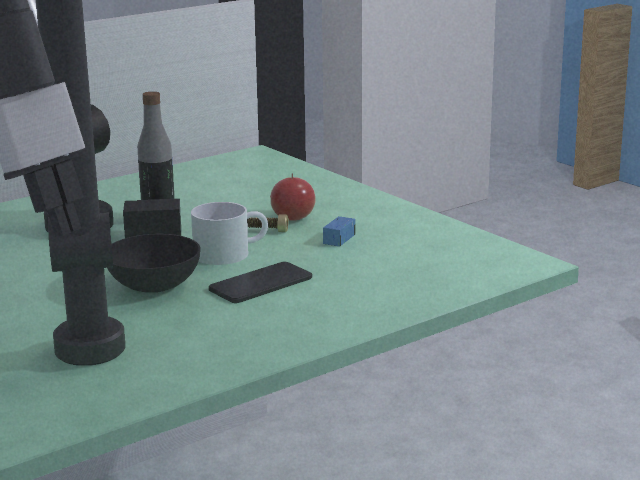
depth from camera for the box at (152, 217)
A rough figure will do. Tell me briefly.
Looks like 2.1 meters.

What depth would a depth sensor at the camera report for the bottle at (154, 153)? A rough figure will do. Tell me briefly.
I'd say 2.1 meters.

How distant is the bottle at (154, 153) from the point at (157, 464)? A rough figure will do. Tell me briefly.
Somewhere around 0.9 meters.

Distance of the phone at (259, 282) from the lens? A rough figure will do. Tell me briefly.
1.9 meters or so.

Estimate the real-world distance between the point at (281, 288) and the box at (152, 217). A rough figure will do. Tell me briefly.
0.3 meters

camera to the mug at (223, 231) distance pls
A rough figure will do. Tell me briefly.
About 2.0 meters from the camera.

